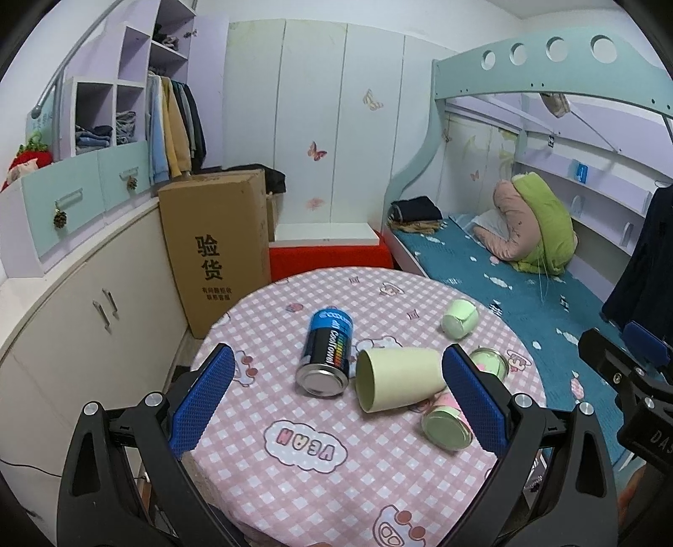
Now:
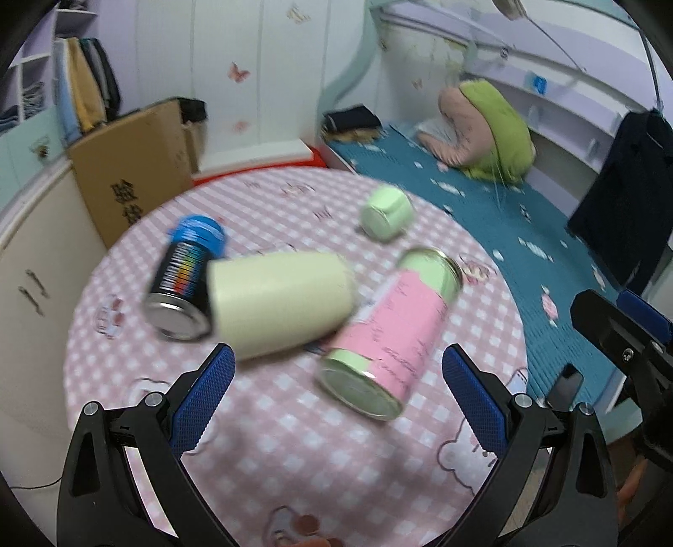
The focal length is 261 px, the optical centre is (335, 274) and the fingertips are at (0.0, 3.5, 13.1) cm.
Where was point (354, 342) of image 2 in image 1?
[451, 402]
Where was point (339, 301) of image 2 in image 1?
[435, 380]
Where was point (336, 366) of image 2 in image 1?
[440, 415]
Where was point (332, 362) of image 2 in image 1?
[438, 413]
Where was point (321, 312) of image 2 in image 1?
[427, 387]
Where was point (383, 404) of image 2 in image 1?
[459, 440]
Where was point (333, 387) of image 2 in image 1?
[427, 431]
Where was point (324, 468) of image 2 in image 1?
[418, 481]
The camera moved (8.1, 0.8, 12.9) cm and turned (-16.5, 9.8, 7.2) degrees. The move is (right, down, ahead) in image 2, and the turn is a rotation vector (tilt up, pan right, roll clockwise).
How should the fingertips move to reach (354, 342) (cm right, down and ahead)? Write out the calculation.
Same point in image 1: (451, 402)
Lens distortion: too large to triangulate
Estimated depth ≈ 15.3 cm
Right of the camera = (x − centre x) × depth ÷ focal length = (354 − 335) × 15.3 ÷ 261 = 1.1 cm
Down from the camera = (y − centre y) × depth ÷ focal length = (342 − 274) × 15.3 ÷ 261 = 4.0 cm
Offset = (right, down, depth) − fingertips = (1.1, 4.0, 15.3) − (0.0, 3.5, 13.1) = (1.1, 0.5, 2.2) cm
Would the fingertips close on that exact spot? no
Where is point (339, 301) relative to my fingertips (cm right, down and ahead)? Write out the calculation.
Same point in image 1: (435, 380)
Lens distortion: too large to triangulate
Estimated depth ≈ 18.8 cm
Right of the camera = (x − centre x) × depth ÷ focal length = (339 − 335) × 18.8 ÷ 261 = 0.3 cm
Down from the camera = (y − centre y) × depth ÷ focal length = (301 − 274) × 18.8 ÷ 261 = 1.9 cm
Offset = (right, down, depth) − fingertips = (0.3, 1.9, 18.8) − (0.0, 3.5, 13.1) = (0.3, -1.6, 5.7) cm
Would the fingertips close on that exact spot? no
